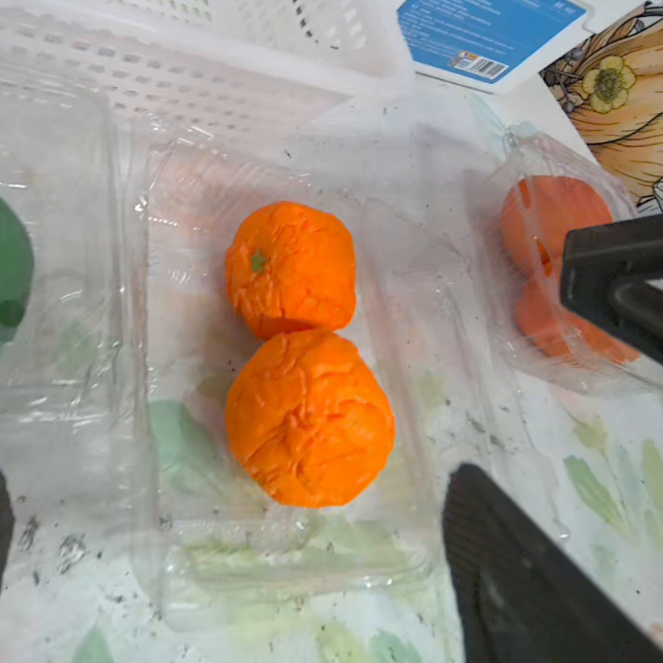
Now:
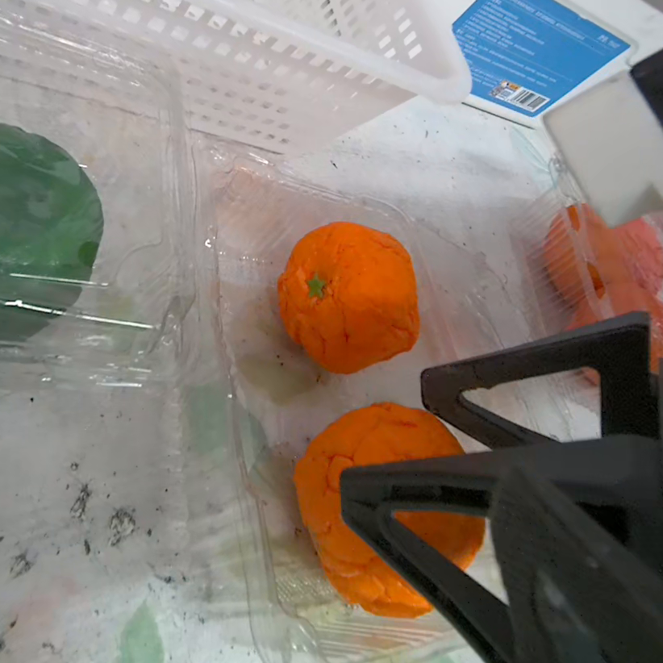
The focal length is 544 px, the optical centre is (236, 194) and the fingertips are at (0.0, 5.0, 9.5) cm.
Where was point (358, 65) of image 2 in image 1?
[297, 76]
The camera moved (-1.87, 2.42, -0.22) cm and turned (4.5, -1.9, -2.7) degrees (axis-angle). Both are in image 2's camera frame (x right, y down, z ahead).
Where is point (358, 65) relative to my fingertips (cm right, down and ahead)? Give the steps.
Same point in image 1: (297, 76)
Lens distortion: small
Corrected for the turn = (297, 76) rotated by (-4.5, 1.9, 2.7) degrees = (319, 123)
Parallax in y = 123 − 65 = 58 px
Pixels from centre = 123 − 194 = -71 px
Depth = (focal length × move down − pixels from centre × move ahead) / parallax = (544 × 2.42 − (-71) × (-0.22)) / 58 = (1316.48 − 15.62) / 58 = 1300.86 / 58 = 22.4 cm
Right of the camera ≈ 5.1 cm
Down from the camera ≈ -5.0 cm
From the fingertips = (right, down, depth) − fingertips = (5.1, -5.0, 22.4) − (0.0, 5.0, 9.5) = (5.1, -10.0, 12.9) cm
Between the fingers? no
